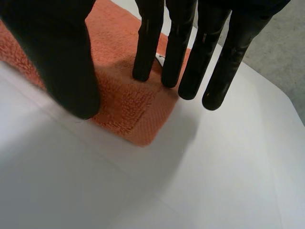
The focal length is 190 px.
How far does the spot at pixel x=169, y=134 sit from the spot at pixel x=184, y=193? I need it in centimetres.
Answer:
It comes to 4.7cm.
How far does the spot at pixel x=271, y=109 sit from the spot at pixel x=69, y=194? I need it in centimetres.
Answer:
It comes to 36.7cm.
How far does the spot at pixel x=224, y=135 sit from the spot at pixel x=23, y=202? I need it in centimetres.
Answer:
It comes to 17.4cm.
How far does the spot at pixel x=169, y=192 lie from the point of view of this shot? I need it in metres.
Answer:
Somewhere near 0.118m.
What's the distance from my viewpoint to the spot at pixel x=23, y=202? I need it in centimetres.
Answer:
8.2cm from the camera.
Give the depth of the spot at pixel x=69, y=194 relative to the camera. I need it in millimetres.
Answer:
I'd say 92mm.
